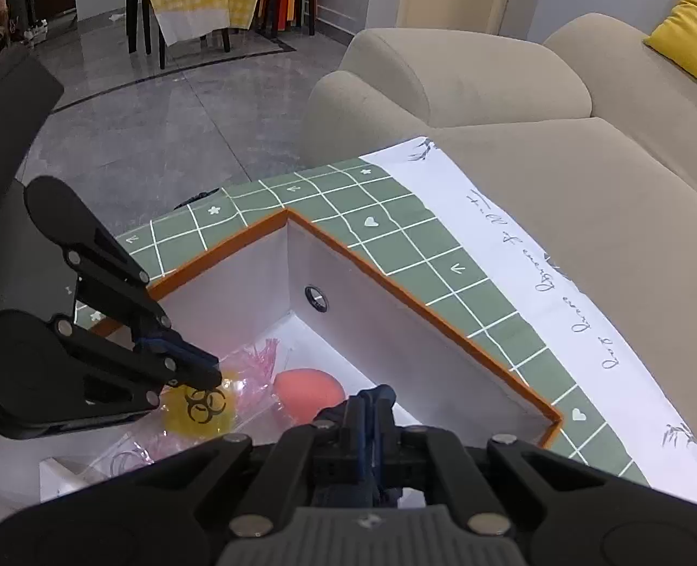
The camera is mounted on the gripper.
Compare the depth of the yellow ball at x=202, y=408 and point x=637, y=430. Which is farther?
point x=637, y=430

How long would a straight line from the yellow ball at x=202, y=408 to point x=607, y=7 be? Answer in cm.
around 145.8 centimetres

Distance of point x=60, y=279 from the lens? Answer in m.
around 0.139 metres

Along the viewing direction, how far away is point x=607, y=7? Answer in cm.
around 86.1 centimetres

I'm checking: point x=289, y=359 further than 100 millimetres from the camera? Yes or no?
yes

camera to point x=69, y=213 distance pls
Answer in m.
around 0.161 metres

